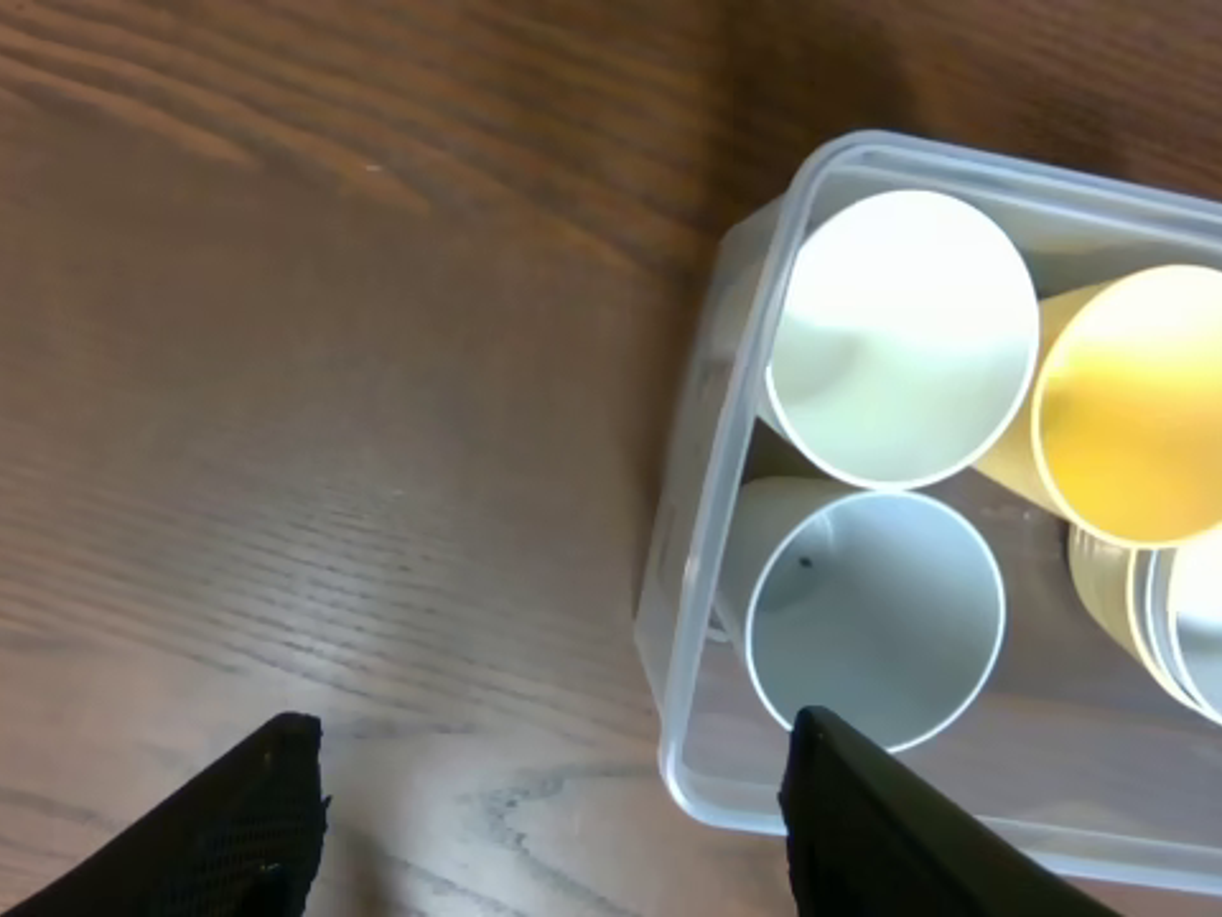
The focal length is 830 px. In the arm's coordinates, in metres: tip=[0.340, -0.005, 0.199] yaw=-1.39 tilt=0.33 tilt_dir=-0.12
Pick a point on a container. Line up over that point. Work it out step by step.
Container: at (1108, 780)
Going straight down, the gripper lands at: (474, 469)
Offset right in the image ≈ 0.268 m
Offset up in the image ≈ -0.135 m
Image right, in the arm's axes = (cos(yaw), sin(yaw)) = (cos(-1.39), sin(-1.39)) = (0.180, -0.984)
Image up, in the arm's axes = (-sin(yaw), cos(yaw)) = (0.984, 0.180)
Move = offset right · image right + offset up · image up = 0.268 · (0.180, -0.984) + (-0.135) · (0.984, 0.180) = (-0.085, -0.288) m
New position = tip + move = (0.340, -0.005) + (-0.085, -0.288) = (0.255, -0.293) m
Distance to move = √((-0.085)² + (-0.288)²) = 0.300 m
Lined up already (within 0.02 m)? 0.300 ≥ 0.02, so no
